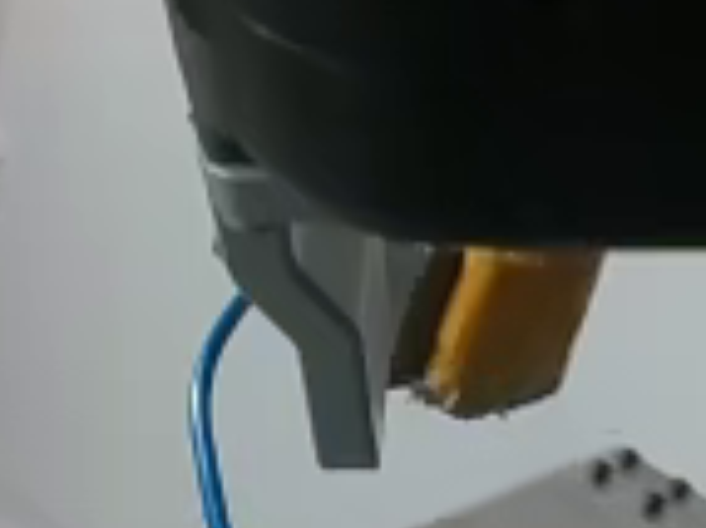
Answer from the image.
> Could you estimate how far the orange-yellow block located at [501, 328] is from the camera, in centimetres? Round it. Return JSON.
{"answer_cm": 22}
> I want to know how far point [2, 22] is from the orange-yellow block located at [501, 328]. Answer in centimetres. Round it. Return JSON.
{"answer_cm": 149}
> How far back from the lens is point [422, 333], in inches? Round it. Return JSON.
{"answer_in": 9}
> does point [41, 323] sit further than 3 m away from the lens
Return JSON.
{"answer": false}
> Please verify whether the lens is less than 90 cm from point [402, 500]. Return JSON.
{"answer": false}
